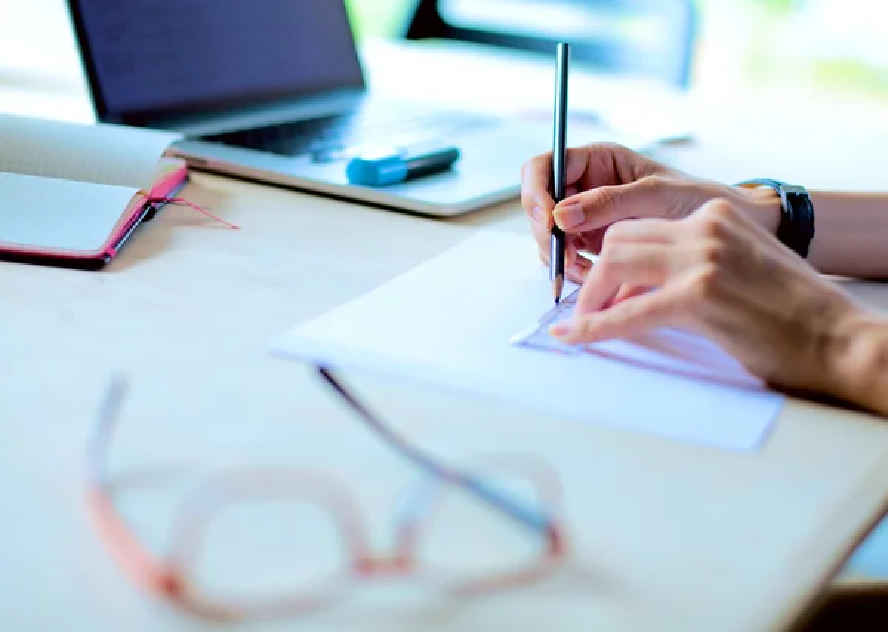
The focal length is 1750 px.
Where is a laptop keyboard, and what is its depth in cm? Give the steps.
Location: (351, 132)
Edges: (203, 138), (493, 120)
Size in pixels = √((493 − 203)² + (138 − 120)²) = 291 px
True size ≈ 20.1 cm
Depth = focal length × true size / size in pixels = 1750 × 20.1 / 291 = 120.9 cm
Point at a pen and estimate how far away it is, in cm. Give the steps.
Location: (558, 170)
Edges: (555, 304), (561, 43)
Size in pixels = √((561 − 555)² + (304 − 43)²) = 261 px
True size ≈ 13.9 cm
Depth = focal length × true size / size in pixels = 1750 × 13.9 / 261 = 93.2 cm
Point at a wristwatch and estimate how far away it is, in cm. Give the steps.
Location: (791, 213)
Edges: (767, 178), (807, 255)
Size in pixels = √((807 − 767)² + (255 − 178)²) = 87 px
True size ≈ 4.9 cm
Depth = focal length × true size / size in pixels = 1750 × 4.9 / 87 = 98.6 cm
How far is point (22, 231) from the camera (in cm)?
92.5
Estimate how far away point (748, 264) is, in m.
0.802
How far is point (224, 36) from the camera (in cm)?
126.2
